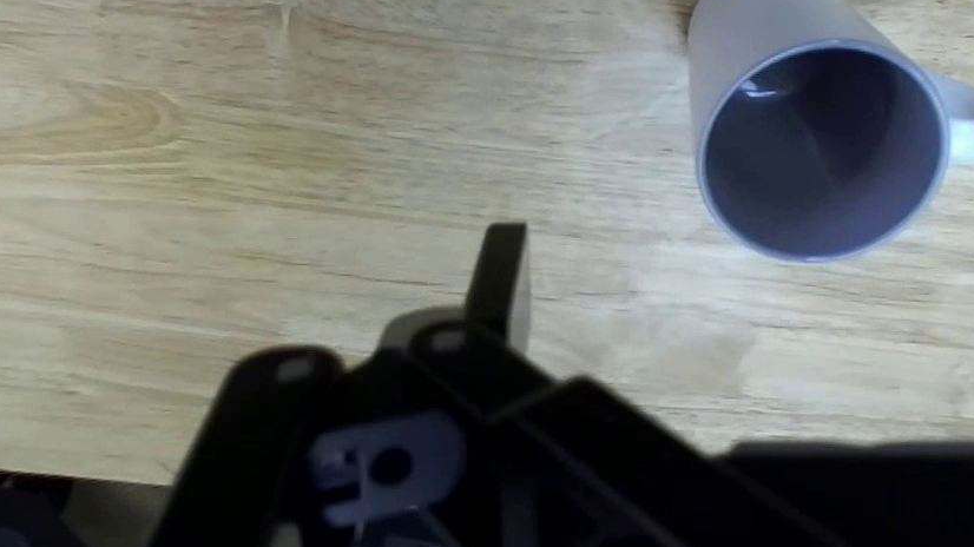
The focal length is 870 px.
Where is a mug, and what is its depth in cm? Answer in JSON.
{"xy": [831, 126], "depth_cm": 37.2}
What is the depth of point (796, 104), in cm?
40.2
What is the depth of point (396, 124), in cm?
42.6
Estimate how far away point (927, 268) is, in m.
0.462
